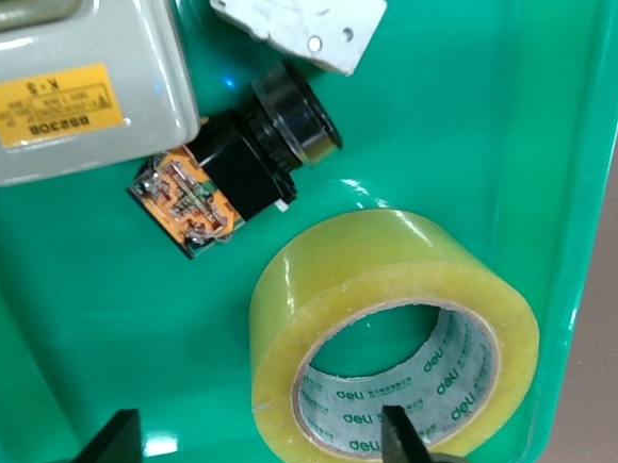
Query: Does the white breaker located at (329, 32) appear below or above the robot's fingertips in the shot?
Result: Above.
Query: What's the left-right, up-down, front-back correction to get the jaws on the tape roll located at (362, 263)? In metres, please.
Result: 0.035 metres to the right, then 0.063 metres up, then 0.020 metres back.
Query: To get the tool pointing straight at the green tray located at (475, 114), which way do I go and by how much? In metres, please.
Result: 0.083 metres to the right, then 0.119 metres up.
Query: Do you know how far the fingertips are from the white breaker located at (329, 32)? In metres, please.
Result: 0.136 metres.
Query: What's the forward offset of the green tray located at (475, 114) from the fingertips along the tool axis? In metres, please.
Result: 0.007 metres.
